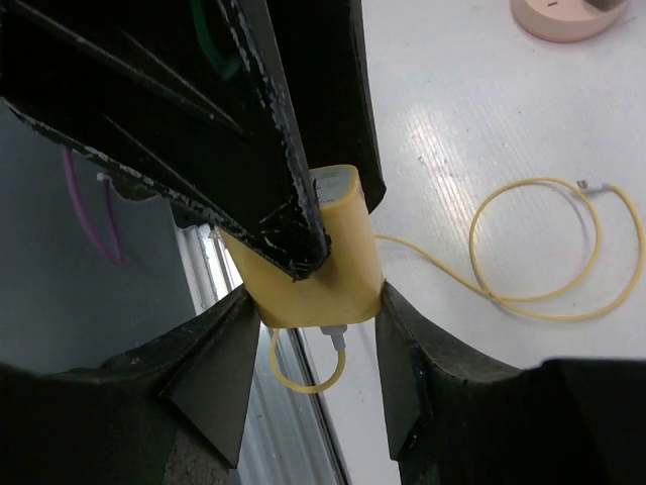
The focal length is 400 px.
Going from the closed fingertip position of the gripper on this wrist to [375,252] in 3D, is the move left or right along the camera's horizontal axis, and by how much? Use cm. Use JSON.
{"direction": "right", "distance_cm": 1.9}

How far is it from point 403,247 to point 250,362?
0.871 ft

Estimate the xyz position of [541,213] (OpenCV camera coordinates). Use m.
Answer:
(0.186, -0.024, 0.348)

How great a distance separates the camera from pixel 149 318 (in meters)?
0.419

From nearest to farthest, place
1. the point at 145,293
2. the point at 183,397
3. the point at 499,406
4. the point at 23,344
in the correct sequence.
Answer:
the point at 499,406, the point at 183,397, the point at 145,293, the point at 23,344

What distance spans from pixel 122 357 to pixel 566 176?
1.236 feet

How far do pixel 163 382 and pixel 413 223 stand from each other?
0.329 metres

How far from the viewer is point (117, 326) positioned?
42.7 cm

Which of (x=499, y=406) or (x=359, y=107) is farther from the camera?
(x=359, y=107)

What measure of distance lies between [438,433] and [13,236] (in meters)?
0.587

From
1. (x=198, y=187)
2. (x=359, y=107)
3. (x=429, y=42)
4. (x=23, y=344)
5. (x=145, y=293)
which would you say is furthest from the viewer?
(x=23, y=344)

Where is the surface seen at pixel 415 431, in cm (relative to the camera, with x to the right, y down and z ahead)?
(1.6, 3.5, 7.3)

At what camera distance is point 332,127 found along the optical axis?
125 mm

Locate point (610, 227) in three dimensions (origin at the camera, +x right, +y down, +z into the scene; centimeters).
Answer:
(23.8, -1.1, 33.4)

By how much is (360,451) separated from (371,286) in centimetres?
29.1

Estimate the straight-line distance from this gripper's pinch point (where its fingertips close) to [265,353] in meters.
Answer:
0.260

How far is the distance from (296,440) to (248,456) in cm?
5.0

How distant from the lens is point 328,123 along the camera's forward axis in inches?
4.88

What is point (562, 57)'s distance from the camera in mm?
365

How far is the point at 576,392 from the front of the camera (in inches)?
1.24

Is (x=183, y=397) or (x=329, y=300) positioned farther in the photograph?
(x=329, y=300)

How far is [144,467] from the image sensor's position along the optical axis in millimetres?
63

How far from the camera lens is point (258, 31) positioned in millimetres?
73

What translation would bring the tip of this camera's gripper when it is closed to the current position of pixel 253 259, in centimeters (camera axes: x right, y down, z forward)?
(-1.7, -1.3, -3.6)

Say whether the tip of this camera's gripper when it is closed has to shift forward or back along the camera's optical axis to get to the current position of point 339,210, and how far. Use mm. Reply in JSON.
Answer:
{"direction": "back", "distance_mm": 47}

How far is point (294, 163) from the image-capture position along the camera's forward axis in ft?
0.284

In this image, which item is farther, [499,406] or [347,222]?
[347,222]
